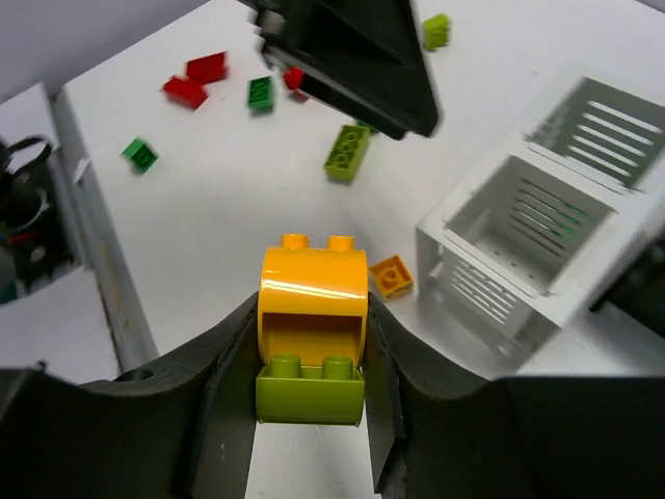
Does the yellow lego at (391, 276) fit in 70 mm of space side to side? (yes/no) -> yes
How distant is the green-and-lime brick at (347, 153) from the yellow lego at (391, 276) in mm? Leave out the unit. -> 157
